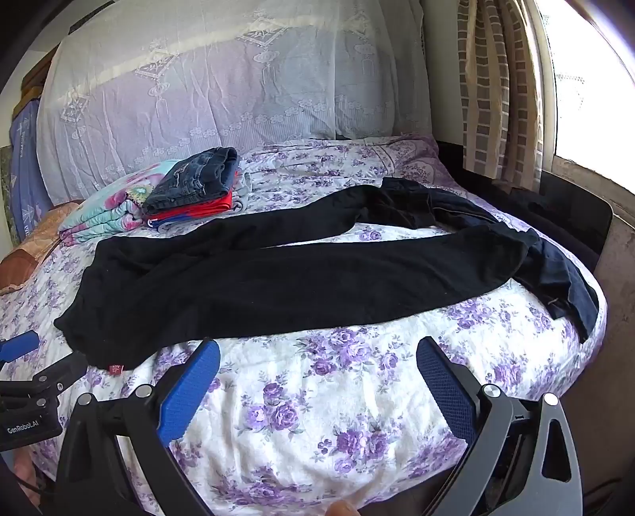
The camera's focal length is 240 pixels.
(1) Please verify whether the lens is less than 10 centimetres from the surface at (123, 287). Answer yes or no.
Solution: No
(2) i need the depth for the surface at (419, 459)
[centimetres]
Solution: Approx. 12.9 centimetres
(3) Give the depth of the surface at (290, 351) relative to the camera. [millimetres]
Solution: Approx. 216 millimetres
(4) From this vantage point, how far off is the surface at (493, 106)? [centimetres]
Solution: Approx. 42.2 centimetres
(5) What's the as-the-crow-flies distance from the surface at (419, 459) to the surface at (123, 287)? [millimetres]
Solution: Approx. 401 millimetres
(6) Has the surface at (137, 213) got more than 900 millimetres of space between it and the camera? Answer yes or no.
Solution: No
